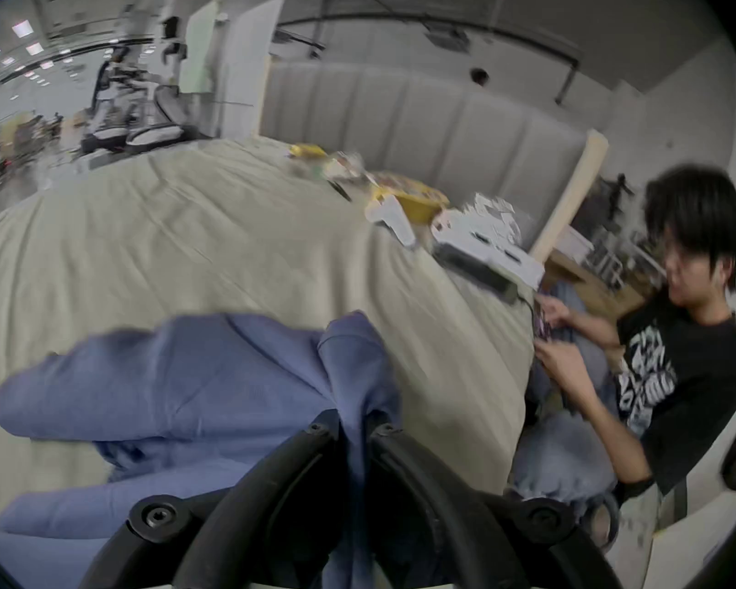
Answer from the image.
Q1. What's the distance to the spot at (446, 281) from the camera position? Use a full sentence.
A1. Looking through the camera, the spot at (446, 281) is about 0.363 meters away.

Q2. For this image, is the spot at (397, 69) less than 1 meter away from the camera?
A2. Yes.

